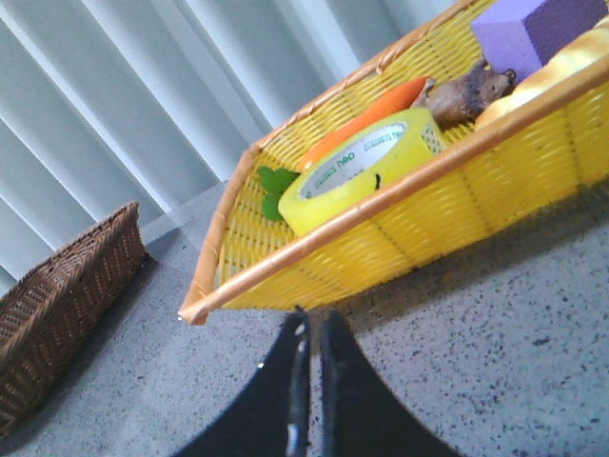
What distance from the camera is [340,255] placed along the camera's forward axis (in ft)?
0.763

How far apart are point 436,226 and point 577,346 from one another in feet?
0.255

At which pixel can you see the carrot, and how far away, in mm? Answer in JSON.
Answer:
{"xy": [366, 114], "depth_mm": 414}

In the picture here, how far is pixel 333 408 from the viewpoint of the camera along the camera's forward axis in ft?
0.237

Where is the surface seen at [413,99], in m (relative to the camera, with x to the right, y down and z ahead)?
(0.092, -0.104, 0.410)

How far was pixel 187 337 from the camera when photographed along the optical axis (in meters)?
0.370

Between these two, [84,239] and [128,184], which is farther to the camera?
[128,184]

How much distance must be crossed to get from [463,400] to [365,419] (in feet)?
0.443

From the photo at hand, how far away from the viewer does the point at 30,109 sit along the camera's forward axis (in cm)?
75.9

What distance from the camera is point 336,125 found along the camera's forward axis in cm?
46.3

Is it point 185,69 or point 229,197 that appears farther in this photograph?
point 185,69

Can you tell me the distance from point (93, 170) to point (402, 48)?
603mm

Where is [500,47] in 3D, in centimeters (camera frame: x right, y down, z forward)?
(14.0, -12.5, 34.3)

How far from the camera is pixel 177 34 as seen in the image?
0.679 metres

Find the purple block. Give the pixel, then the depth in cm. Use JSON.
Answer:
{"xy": [533, 29], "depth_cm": 30.9}

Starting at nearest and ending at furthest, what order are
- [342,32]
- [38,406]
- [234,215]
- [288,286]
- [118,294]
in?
1. [288,286]
2. [234,215]
3. [38,406]
4. [118,294]
5. [342,32]

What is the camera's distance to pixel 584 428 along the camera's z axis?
15.2 cm

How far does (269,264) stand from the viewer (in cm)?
22.4

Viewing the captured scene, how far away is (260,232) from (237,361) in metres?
0.096
